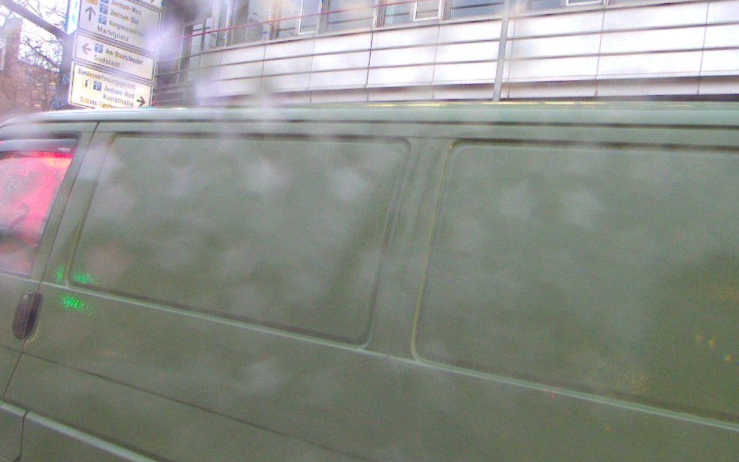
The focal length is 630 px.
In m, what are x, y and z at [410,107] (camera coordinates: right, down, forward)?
(0.11, -0.32, 1.70)

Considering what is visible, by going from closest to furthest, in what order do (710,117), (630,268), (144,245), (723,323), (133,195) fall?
(723,323) → (630,268) → (710,117) → (144,245) → (133,195)

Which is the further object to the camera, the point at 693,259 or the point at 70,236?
the point at 70,236

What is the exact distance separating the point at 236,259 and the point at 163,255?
0.26 m

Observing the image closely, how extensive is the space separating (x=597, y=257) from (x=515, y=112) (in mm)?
446

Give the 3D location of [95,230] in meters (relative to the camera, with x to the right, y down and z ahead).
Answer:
(-0.90, 0.00, 2.00)

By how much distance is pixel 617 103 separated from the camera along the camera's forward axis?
1.50m

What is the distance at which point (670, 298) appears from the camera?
46.3 inches

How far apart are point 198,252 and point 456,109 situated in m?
0.77

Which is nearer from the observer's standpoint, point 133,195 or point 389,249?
point 389,249

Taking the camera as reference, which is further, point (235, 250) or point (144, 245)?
point (144, 245)

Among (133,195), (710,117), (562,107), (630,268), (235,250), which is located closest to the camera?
(630,268)

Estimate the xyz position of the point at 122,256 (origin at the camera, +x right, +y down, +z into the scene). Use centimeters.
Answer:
(-77, 8, 191)

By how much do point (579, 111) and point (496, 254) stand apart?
38 cm

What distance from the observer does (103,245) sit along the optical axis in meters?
1.96

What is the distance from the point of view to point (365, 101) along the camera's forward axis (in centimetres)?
176

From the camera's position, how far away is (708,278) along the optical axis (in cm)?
118

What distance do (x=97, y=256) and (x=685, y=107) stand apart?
1.68 meters

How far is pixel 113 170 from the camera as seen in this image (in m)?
2.06

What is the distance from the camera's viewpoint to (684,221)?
4.40 feet

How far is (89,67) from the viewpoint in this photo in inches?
594

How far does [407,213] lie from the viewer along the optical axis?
4.59 ft

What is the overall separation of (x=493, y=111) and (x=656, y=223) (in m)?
0.48
